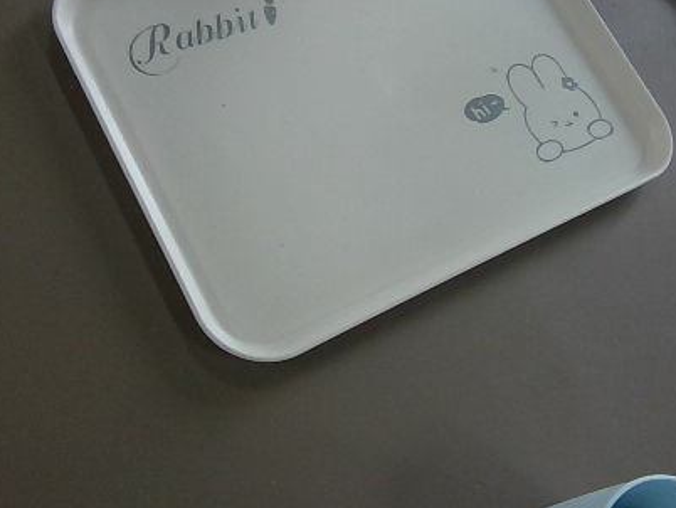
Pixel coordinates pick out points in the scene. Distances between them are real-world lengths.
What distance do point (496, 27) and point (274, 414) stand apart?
266 millimetres

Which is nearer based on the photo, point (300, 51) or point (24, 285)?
point (24, 285)

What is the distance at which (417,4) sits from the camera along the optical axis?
455mm

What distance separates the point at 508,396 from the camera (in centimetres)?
39.5

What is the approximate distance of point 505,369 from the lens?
39.9cm

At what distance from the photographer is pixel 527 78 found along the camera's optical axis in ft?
1.508

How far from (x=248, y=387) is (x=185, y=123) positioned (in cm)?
13.4

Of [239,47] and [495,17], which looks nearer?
[239,47]

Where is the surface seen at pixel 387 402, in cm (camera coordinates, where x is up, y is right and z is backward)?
(-7.1, 2.4, -37.7)

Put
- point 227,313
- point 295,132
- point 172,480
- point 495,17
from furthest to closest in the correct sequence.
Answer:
point 495,17
point 295,132
point 227,313
point 172,480

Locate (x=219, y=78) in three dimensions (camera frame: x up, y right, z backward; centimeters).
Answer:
(9.1, -6.2, -40.4)

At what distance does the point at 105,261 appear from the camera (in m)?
0.361

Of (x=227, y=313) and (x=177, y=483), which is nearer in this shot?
(x=177, y=483)

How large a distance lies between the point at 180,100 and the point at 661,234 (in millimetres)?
283

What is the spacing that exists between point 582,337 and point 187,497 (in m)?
0.216

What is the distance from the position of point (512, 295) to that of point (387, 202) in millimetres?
82

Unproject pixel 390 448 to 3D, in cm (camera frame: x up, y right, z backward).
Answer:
(-9.0, 2.5, -37.1)

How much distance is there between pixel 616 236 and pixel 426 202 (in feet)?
0.383

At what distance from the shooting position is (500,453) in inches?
15.16

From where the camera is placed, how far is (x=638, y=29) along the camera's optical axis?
0.499 meters

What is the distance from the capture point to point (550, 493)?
0.386 metres

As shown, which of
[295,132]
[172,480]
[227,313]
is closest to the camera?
[172,480]

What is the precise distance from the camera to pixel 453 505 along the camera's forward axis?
0.371 m
